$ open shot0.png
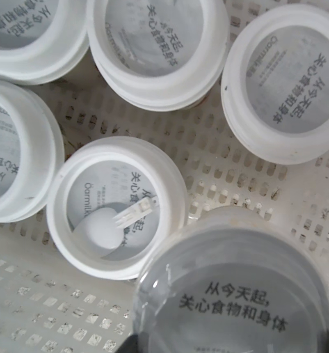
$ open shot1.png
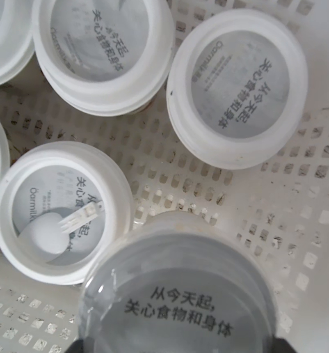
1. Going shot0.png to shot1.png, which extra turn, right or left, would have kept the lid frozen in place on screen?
left
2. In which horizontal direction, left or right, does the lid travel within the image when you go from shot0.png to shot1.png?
left
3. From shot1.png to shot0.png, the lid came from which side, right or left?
left
